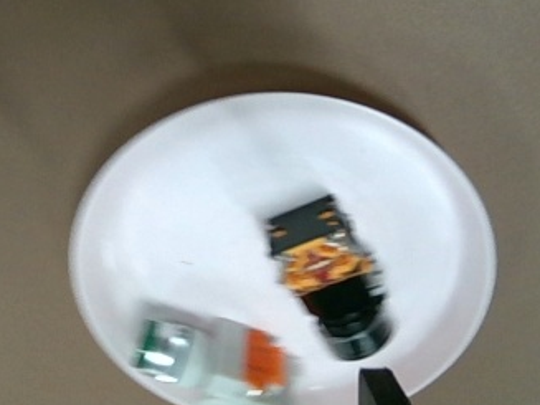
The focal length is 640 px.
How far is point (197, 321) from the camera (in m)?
0.317
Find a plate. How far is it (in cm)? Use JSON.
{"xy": [169, 228], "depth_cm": 29.3}
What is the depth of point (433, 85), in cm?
25.7
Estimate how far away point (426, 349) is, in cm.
30.3
